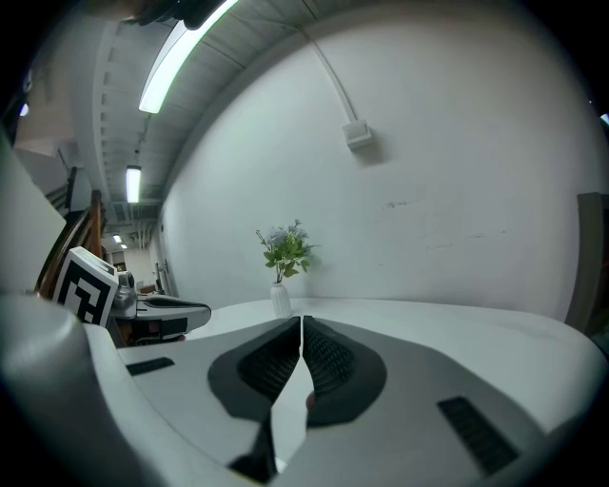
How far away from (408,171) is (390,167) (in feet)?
0.187

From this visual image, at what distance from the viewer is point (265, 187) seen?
0.649 m

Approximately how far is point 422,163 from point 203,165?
4.885ft

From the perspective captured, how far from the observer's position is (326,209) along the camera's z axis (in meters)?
0.509

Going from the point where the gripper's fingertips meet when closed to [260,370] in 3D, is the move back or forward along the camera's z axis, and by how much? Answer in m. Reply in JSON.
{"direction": "back", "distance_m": 0.044}

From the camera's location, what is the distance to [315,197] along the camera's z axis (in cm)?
52.6

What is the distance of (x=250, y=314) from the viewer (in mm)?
506

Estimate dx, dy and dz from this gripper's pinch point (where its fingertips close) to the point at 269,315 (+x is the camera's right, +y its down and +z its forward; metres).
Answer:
(-0.117, 0.203, 0.376)

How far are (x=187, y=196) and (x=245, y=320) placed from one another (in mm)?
1520

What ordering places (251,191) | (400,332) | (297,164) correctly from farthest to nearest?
(251,191), (297,164), (400,332)

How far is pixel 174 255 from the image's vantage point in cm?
183.7

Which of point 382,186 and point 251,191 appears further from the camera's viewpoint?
point 251,191

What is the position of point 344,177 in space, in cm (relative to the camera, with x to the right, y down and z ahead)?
(14.1, -23.3, 46.0)

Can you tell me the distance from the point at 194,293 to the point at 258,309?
150.8 cm

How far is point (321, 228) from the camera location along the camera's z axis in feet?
1.737

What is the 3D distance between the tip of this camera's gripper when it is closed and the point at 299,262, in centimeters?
40.4

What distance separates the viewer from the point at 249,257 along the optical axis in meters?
0.767

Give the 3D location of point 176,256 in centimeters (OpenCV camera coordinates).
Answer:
(-193.9, 17.7, 176.1)

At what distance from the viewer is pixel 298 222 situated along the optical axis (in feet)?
1.471

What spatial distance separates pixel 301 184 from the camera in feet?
1.806

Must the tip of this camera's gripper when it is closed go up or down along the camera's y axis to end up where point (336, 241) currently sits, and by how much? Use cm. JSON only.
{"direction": "up", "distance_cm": 6.6}

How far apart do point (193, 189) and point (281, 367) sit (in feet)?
5.330

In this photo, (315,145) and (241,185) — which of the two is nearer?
(315,145)

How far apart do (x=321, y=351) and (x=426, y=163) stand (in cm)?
53.2

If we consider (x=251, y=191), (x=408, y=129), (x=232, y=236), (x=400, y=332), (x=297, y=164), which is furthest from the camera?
(x=232, y=236)

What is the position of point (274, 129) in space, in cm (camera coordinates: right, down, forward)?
(-14.4, -56.1, 58.5)

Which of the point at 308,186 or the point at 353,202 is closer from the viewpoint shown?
the point at 353,202
